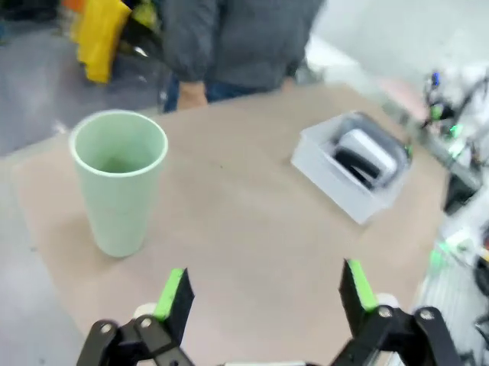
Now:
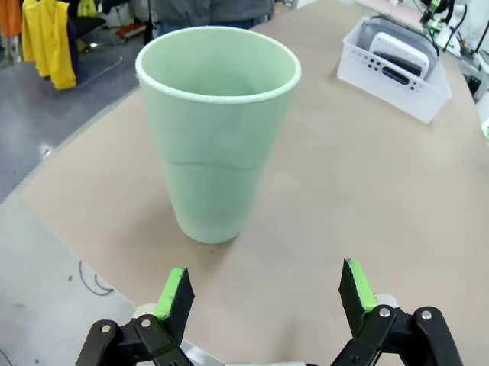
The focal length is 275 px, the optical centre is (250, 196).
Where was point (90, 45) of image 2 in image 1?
[135, 49]
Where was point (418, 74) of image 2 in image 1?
[374, 176]
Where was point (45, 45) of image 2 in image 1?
[91, 35]
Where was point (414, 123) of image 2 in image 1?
[345, 222]
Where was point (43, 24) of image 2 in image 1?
[97, 15]
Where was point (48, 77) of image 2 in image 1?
[83, 64]
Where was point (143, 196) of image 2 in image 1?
[84, 208]
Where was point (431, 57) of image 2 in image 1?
[398, 164]
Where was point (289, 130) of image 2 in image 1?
[214, 197]
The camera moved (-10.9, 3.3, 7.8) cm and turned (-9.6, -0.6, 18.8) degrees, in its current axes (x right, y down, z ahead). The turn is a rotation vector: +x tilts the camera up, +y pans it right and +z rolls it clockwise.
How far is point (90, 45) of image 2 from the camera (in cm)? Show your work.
Same point in image 1: (135, 49)
Lens distortion: too large to triangulate
Depth ≈ 188.3 cm
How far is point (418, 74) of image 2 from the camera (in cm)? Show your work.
Same point in image 1: (374, 176)
Lens distortion: too large to triangulate
Depth ≈ 45.5 cm
